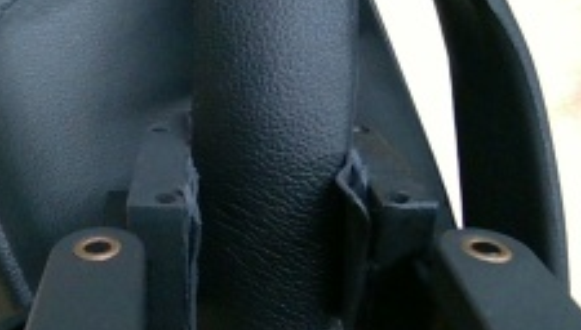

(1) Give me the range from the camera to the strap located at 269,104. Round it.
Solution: 8 centimetres, roughly.
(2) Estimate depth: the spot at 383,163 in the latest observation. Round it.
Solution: 9 centimetres from the camera.
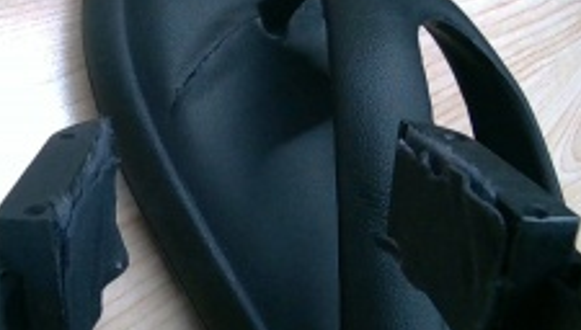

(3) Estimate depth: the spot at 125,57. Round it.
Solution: 15 centimetres.
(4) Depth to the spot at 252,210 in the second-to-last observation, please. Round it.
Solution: Roughly 8 centimetres from the viewpoint.
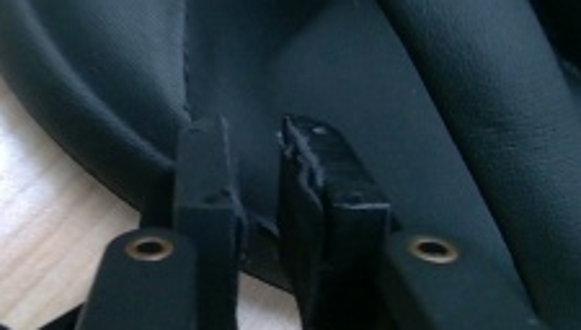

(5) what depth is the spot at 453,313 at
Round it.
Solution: The spot at 453,313 sits about 7 centimetres away.
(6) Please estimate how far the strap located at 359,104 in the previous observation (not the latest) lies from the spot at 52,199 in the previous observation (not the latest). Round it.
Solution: Best guess: 9 centimetres.
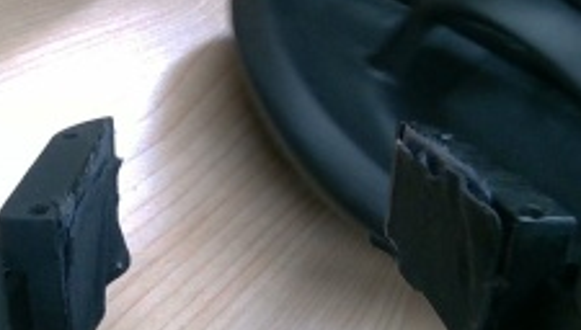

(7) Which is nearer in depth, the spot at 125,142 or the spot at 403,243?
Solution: the spot at 403,243
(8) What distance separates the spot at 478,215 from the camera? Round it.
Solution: It's about 8 centimetres away.
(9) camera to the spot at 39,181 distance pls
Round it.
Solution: The camera is 8 centimetres from the spot at 39,181.
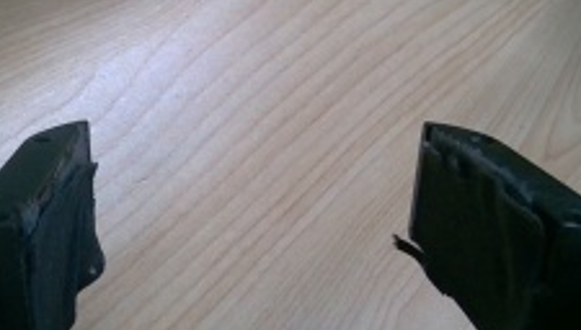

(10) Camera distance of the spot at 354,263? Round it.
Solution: Depth: 19 centimetres.
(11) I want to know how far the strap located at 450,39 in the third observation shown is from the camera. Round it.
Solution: 9 centimetres from the camera.
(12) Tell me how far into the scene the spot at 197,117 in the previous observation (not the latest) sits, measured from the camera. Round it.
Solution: 19 centimetres, roughly.
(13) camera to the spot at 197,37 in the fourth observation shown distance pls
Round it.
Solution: It's about 20 centimetres away.
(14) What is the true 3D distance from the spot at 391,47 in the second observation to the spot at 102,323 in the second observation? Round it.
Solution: About 11 centimetres, straight-line.
